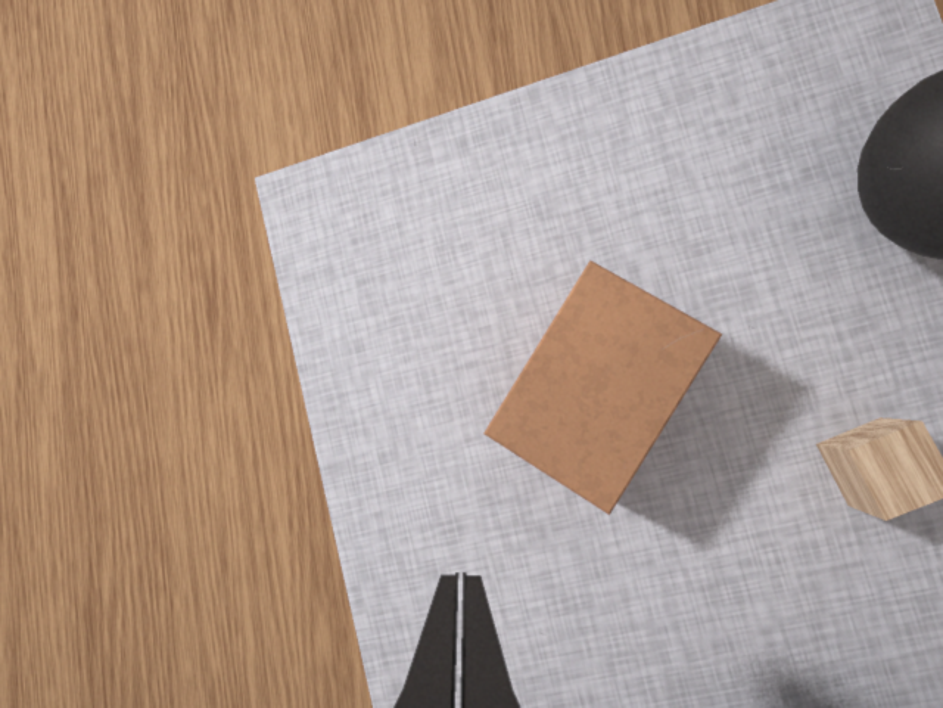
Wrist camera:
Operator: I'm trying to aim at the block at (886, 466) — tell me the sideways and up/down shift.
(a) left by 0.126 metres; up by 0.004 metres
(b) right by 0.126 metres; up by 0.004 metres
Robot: (b)
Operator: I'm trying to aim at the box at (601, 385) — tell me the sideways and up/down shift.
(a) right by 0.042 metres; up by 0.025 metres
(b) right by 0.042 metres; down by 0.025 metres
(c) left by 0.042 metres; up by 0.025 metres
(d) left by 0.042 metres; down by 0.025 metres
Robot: (a)
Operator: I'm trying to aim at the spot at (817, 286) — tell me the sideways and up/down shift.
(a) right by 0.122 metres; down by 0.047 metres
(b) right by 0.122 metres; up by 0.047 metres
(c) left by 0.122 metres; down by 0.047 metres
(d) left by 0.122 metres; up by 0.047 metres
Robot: (b)
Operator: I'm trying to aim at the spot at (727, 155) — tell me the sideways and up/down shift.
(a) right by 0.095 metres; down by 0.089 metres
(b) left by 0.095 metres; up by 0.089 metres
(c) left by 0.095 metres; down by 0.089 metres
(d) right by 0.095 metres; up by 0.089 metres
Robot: (d)
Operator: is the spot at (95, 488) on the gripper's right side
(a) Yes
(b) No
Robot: (b)
